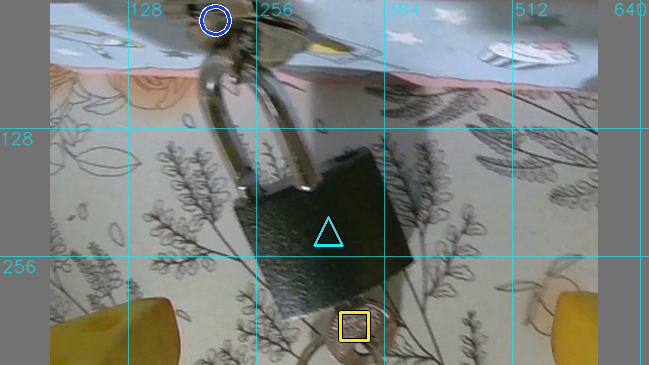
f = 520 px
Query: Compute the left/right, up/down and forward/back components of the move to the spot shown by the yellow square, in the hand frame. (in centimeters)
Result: The three-part move needed to put the fingertips on the spot shown by the yellow square is 0.2 centimeters left, 2.3 centimeters down and 2.1 centimeters forward.
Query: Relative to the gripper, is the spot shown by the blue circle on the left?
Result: Yes.
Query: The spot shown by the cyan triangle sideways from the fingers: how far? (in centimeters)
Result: To line the gripper up with the spot shown by the cyan triangle, it needs to move 0.7 centimeters left.
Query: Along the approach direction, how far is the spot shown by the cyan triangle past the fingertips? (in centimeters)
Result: Moving straight along its axis, the tool tip reaches the level of the spot shown by the cyan triangle after 1.8 centimeters.
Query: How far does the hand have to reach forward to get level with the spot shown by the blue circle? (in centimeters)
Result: The along-axis distance from the fingertips to the spot shown by the blue circle works out to 1.2 centimeters.
